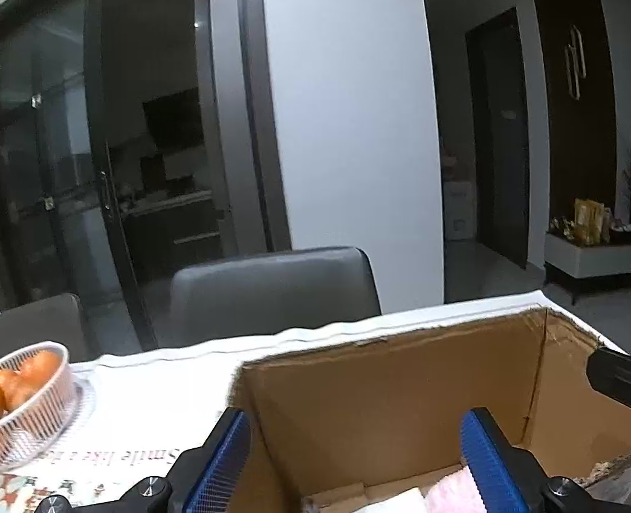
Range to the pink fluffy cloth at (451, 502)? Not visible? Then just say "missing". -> 0.197 metres
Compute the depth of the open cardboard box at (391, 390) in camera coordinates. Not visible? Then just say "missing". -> 0.239 metres
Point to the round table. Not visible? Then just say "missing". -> missing
